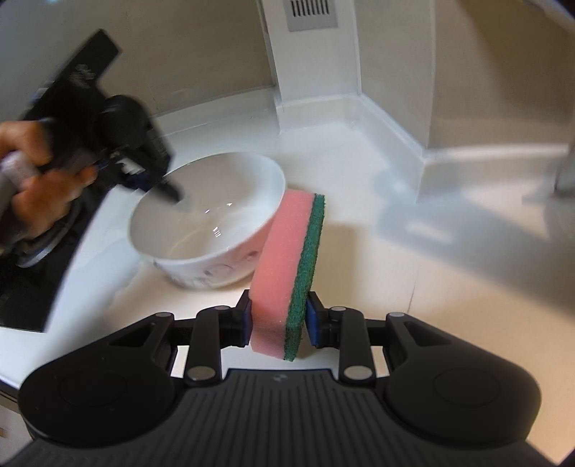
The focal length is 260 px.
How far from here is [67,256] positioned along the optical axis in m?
0.32

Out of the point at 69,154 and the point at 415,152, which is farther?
the point at 415,152

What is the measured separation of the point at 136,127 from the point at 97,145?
0.03 meters

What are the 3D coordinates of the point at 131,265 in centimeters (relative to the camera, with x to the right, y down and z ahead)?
(-18.2, 4.1, 29.5)

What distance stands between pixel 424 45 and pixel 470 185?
18.5cm

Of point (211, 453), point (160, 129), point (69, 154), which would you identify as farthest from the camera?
point (160, 129)

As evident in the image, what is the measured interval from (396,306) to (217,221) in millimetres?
208

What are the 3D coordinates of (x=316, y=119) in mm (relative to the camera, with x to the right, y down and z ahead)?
(69, -202, 448)

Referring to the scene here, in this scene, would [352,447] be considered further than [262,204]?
No

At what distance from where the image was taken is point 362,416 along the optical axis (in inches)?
1.66

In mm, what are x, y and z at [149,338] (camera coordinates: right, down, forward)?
(-38, 32, 68)

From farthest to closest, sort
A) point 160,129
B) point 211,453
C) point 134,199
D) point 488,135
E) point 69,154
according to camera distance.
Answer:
point 160,129 > point 134,199 > point 488,135 > point 69,154 > point 211,453

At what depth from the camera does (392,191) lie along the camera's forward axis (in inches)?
12.14

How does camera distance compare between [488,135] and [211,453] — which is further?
[488,135]

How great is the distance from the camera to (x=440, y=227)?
25.6 centimetres

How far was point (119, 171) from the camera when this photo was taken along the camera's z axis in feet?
0.61

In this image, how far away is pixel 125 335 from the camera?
0.227 ft

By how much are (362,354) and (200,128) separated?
58.9 centimetres

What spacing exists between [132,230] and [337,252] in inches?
8.06

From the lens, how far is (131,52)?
423 millimetres

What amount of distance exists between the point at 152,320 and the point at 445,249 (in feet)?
0.87

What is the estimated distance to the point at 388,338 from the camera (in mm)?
81

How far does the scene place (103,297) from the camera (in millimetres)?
264
